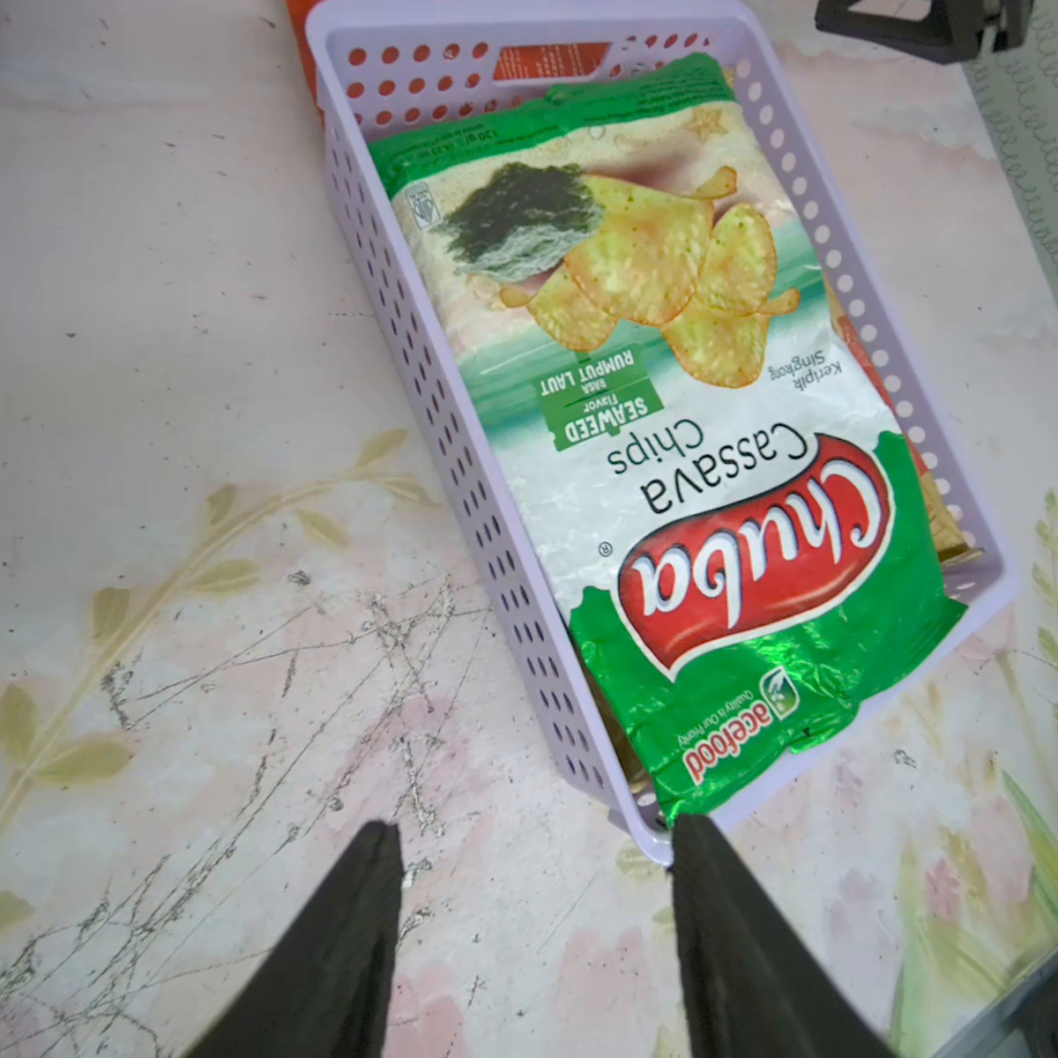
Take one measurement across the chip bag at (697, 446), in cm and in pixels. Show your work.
Real span ≈ 28.7 cm
Opposite edges: (544, 98), (827, 738)
Apparent span = √((827 - 544)² + (738 - 98)²) = 700 px
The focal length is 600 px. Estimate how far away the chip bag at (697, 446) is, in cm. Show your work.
Depth = focal length × real span / apparent span = 600 × 28.7 / 700 = 24.6 cm
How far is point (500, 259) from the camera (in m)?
0.248
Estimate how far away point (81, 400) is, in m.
0.250
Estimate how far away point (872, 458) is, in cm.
27.2
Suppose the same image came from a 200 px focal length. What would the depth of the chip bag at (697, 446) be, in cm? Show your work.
Depth = focal length × real span / apparent span = 200 × 28.7 / 700 = 8.2 cm
